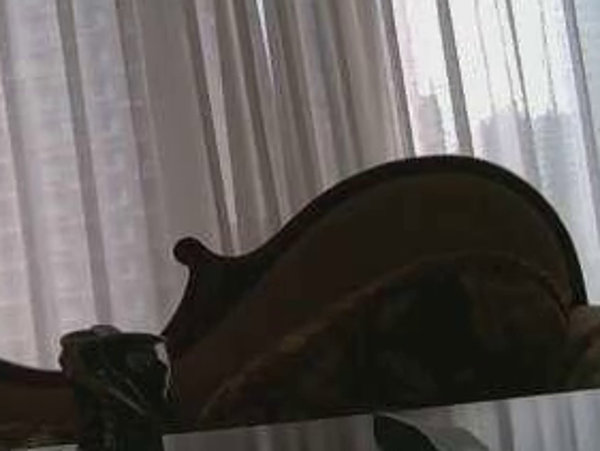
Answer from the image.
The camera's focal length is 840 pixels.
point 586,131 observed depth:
8.1 feet
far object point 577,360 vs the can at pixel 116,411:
Point 577,360
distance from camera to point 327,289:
5.8 feet
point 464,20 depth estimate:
8.1 feet
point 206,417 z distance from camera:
5.0 feet
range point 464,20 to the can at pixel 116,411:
7.5 feet
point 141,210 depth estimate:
7.8 feet
